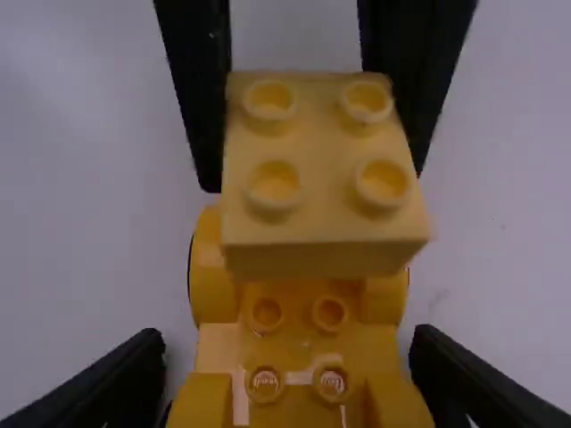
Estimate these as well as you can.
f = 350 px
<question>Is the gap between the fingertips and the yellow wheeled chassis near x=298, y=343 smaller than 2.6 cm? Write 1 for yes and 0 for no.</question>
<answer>1</answer>
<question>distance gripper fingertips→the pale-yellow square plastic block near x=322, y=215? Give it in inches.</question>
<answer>Approximately 2.2 in.</answer>
